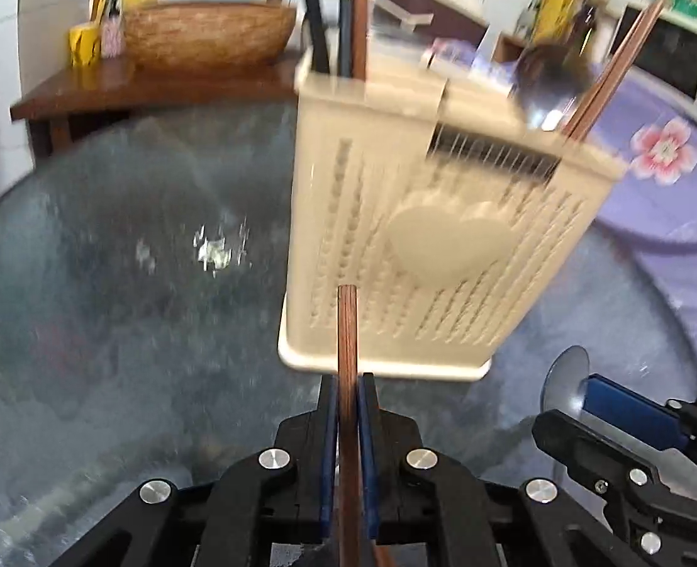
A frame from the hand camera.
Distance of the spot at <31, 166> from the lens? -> Roughly 0.620 m.
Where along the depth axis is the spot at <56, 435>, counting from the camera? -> Roughly 0.152 m.
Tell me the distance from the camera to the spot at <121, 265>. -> Roughly 0.251 m.
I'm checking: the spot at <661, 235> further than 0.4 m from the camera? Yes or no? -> Yes.
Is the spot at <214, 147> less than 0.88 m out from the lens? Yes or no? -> Yes.
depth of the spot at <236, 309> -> Roughly 0.244 m.
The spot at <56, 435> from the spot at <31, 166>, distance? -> Roughly 0.806 m.
